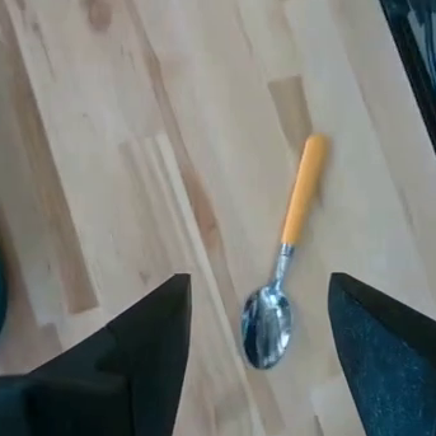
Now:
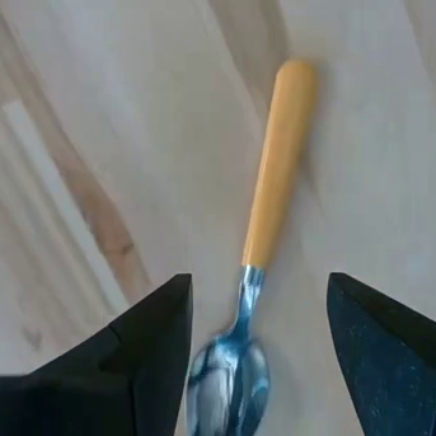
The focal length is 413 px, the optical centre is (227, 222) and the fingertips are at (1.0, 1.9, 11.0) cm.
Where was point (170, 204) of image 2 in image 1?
[242, 202]
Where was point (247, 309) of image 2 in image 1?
[281, 272]
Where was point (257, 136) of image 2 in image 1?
[292, 171]
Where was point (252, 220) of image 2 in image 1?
[288, 216]
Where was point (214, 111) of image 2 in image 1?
[270, 152]
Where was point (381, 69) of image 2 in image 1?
[360, 146]
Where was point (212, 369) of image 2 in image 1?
[259, 307]
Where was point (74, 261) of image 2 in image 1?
[180, 231]
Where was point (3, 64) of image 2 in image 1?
[161, 113]
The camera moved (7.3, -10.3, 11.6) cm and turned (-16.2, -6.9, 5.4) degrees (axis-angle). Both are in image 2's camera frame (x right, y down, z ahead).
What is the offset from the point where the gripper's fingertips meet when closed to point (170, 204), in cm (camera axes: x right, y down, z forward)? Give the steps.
In image 1: (242, 202)
Lens distortion: small
Corrected for the turn = (242, 202) rotated by (16.2, 6.9, -5.4) degrees = (287, 75)
Disparity in y = 75 - 204 = -129 px
Pixels from centre = 75 - 222 = -147 px
Depth = (focal length × move down - pixels from centre × move ahead) / disparity = (413 × (-10.3) - (-147) × 11.6) / (-129) = (-4253.9 - (-1705.2)) / (-129) = -2548.7 / (-129) = 19.8 cm
Right of the camera = (x - centre x) × depth / focal length = (170 - 227) × 19.8 / 413 = -2.7 cm
Down from the camera = (y - centre y) × depth / focal length = (204 - 222) × 19.8 / 413 = -0.9 cm
From the fingertips = (right, down, depth) - fingertips = (-2.7, -0.9, 19.8) - (1.0, 1.9, 11.0) = (-3.7, -2.8, 8.8) cm
Between the fingers? no
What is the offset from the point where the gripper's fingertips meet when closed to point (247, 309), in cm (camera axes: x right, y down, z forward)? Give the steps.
In image 1: (281, 272)
Lens distortion: small
Corrected for the turn = (281, 272) rotated by (16.2, 6.9, -5.4) degrees = (333, 146)
Disparity in y = 146 - 309 = -163 px
Pixels from centre = 146 - 222 = -76 px
Depth = (focal length × move down - pixels from centre × move ahead) / disparity = (413 × (-10.3) - (-76) × 11.6) / (-163) = (-4253.9 - (-881.6)) / (-163) = -3372.3 / (-163) = 20.7 cm
Right of the camera = (x - centre x) × depth / focal length = (247 - 227) × 20.7 / 413 = 1.0 cm
Down from the camera = (y - centre y) × depth / focal length = (309 - 222) × 20.7 / 413 = 4.4 cm
From the fingertips = (right, down, depth) - fingertips = (1.0, 4.4, 20.7) - (1.0, 1.9, 11.0) = (0.0, 2.5, 9.7) cm
Between the fingers? no
